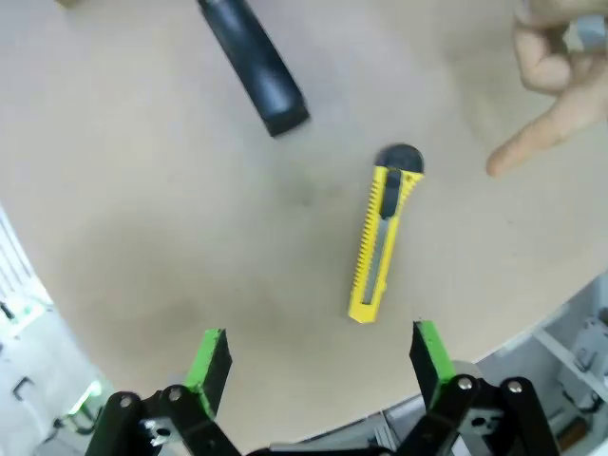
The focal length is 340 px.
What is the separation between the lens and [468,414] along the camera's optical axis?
0.282 feet

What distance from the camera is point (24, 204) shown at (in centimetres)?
24.2

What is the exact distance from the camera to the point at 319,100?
0.24 metres

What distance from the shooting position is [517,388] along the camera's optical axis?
0.09 m

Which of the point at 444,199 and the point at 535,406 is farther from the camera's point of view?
the point at 444,199

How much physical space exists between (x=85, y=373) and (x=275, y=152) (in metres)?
0.42

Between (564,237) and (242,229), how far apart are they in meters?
0.31

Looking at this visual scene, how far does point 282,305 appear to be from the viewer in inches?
10.89

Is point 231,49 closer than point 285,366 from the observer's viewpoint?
Yes

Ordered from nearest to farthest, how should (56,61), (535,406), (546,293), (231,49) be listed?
(535,406) < (231,49) < (56,61) < (546,293)

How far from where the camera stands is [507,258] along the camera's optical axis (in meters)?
0.28

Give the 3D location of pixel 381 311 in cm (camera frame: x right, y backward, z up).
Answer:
(6.6, -28.3, -6.4)

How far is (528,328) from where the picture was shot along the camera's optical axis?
0.30 meters

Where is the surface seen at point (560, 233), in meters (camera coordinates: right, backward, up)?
(0.257, -0.276, 0.003)

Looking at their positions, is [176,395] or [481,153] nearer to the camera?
[176,395]

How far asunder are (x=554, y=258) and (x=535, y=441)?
294 mm

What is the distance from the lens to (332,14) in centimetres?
22.2

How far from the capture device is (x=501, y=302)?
0.29 meters

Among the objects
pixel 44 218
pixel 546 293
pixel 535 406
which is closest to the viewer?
pixel 535 406

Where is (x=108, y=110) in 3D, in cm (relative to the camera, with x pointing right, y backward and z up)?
(-15.6, -23.0, 10.0)

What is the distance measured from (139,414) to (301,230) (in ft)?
0.63

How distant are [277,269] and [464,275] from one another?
0.16 metres

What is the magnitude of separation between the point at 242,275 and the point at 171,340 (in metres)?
0.09
